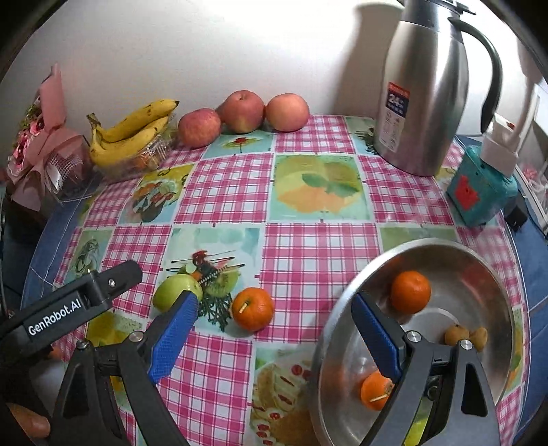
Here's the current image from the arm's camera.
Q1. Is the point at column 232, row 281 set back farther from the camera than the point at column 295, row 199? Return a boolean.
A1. false

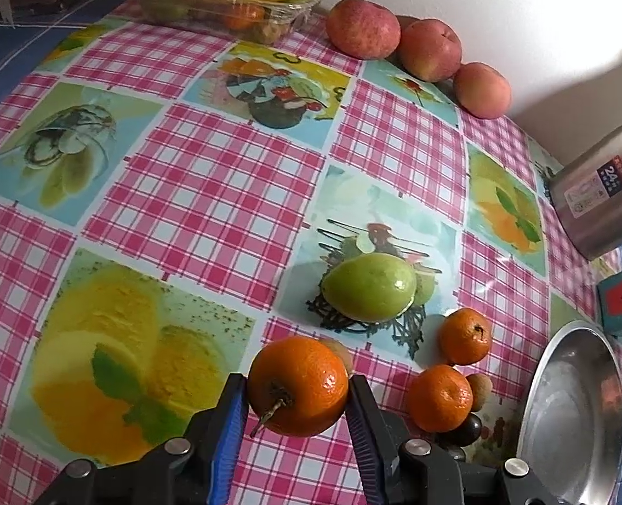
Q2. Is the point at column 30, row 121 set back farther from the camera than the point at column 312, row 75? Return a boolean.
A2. false

